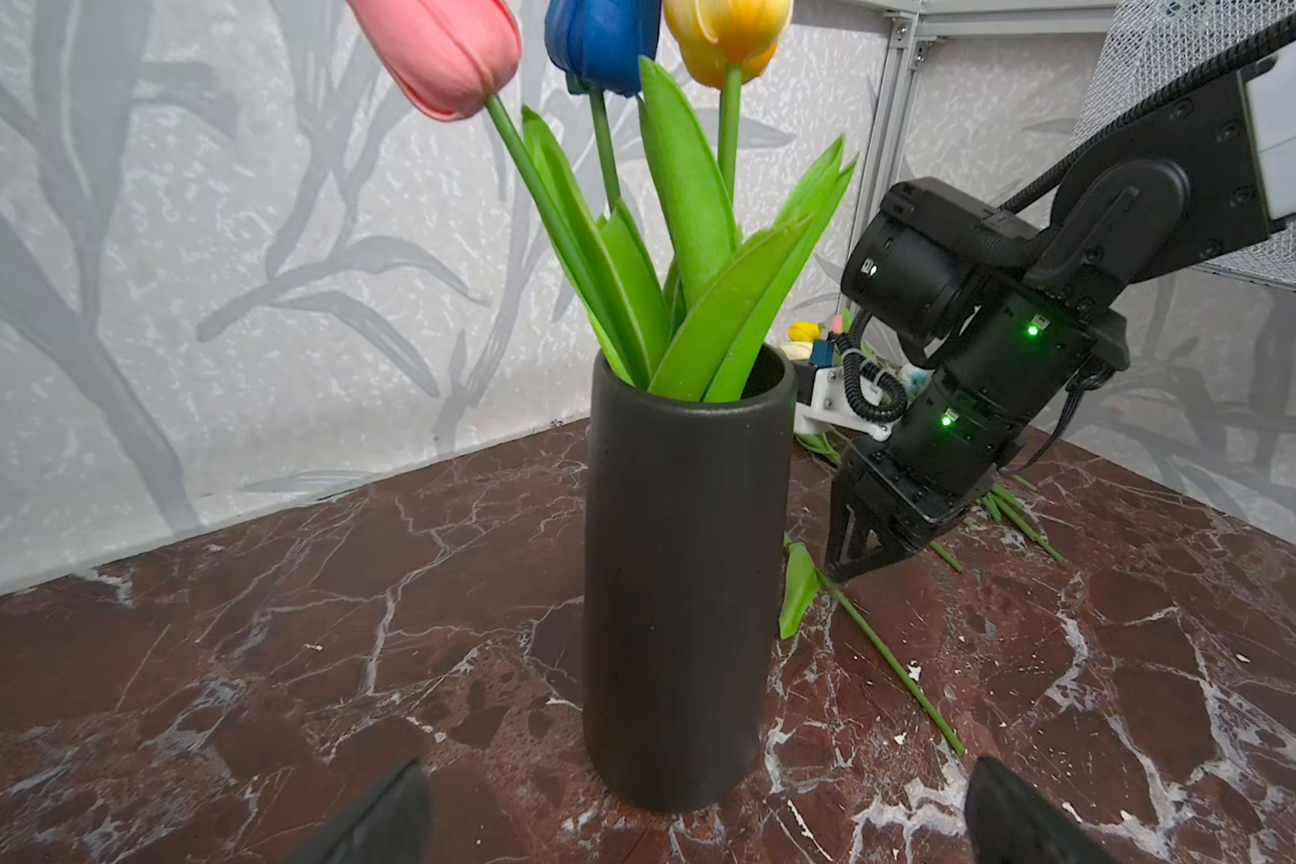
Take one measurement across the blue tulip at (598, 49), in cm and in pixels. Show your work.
True span: about 3.3 cm
Edge pixels: (546, 49), (657, 49)
Apparent span = 657 - 546 = 111 px
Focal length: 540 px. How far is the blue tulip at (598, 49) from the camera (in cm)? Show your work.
Depth = focal length * true span / apparent span = 540 * 3.3 / 111 = 16.1 cm
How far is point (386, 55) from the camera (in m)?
0.134
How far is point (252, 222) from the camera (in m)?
0.389
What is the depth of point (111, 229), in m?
0.349
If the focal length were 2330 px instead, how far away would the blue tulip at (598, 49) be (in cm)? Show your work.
Depth = focal length * true span / apparent span = 2330 * 3.3 / 111 = 69.3 cm
